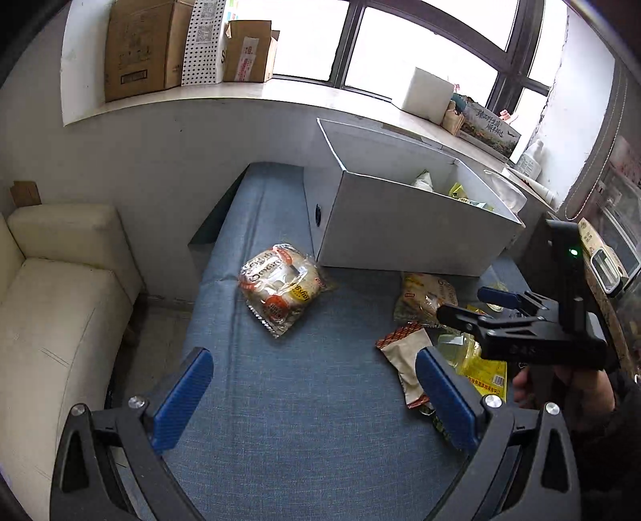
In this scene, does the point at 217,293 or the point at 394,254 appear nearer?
the point at 217,293

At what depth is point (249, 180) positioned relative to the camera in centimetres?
39.3

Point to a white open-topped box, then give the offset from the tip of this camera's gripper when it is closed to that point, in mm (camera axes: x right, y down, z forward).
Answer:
[400, 224], offset (90, -92, 117)

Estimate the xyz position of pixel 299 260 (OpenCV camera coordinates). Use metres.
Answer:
(-0.018, -0.018, 0.264)

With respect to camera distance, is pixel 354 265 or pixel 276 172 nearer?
pixel 354 265

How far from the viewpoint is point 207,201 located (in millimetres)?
506

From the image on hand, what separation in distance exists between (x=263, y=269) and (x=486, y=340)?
206 mm

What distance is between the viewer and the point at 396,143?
0.365 meters

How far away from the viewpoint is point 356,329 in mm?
243

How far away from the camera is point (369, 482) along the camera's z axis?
5.77 inches

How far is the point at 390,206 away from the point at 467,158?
384 millimetres

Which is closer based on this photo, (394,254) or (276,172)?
(394,254)

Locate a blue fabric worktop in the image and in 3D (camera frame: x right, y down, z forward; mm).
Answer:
(301,400), at (-13, 102, 186)

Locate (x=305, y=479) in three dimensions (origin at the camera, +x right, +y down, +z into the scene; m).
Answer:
(-0.009, 0.155, 0.142)

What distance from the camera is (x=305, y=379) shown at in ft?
0.656

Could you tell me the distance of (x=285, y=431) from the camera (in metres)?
0.166

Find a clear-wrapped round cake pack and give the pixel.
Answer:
(280,289)

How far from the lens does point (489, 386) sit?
21.5cm

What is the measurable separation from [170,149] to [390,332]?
1.718 feet

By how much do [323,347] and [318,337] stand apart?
1.1 centimetres
